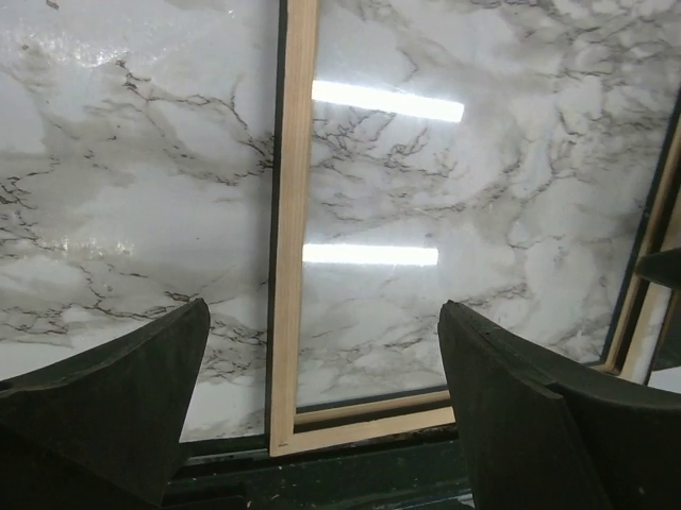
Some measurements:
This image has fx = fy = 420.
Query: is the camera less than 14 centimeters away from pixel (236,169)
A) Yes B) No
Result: B
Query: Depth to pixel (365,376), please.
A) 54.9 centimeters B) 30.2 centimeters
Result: B
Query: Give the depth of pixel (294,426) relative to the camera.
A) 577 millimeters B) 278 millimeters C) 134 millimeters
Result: B
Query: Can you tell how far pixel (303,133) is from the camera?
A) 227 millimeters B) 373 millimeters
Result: A
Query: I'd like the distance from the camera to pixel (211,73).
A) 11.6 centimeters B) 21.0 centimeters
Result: B
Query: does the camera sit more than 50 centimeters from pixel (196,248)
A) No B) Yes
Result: A
